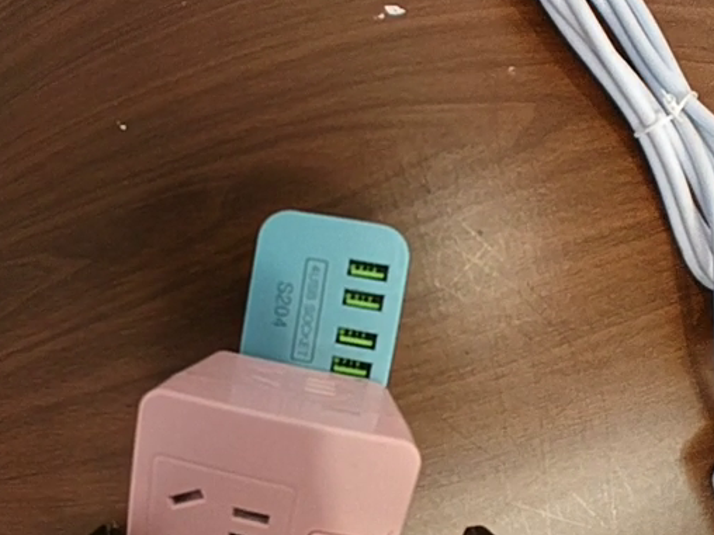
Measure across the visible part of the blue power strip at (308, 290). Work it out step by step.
Physical size ~ 4.9 cm
Edge pixels: (252, 281), (401, 307)
Size in pixels = sqrt((401 - 252)**2 + (307 - 281)**2) = 151 px
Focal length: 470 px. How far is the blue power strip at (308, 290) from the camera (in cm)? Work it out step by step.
Distance from the camera = focal length * physical size / size in pixels = 470 * 4.9 / 151 = 15.3 cm
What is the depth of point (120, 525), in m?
0.199
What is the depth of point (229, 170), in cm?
18.3
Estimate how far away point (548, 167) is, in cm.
16.3
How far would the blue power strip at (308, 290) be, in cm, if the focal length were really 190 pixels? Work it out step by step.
Distance from the camera = focal length * physical size / size in pixels = 190 * 4.9 / 151 = 6.2 cm
